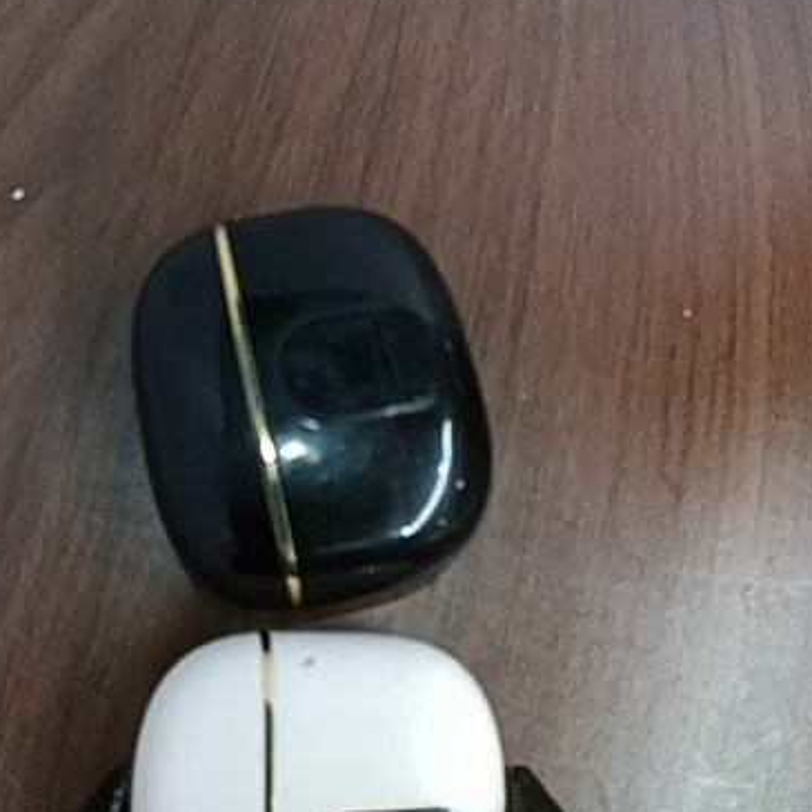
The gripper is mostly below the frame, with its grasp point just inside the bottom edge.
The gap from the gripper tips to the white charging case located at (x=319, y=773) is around 2.3 centimetres.
